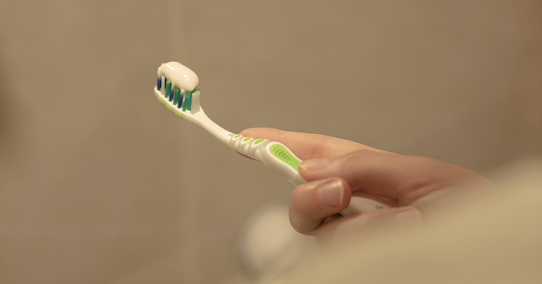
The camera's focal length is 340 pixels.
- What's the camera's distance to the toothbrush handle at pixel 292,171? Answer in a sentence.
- It's roughly 16.2 cm from the lens.
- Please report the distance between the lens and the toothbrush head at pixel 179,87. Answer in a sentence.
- Its depth is about 21.5 cm.
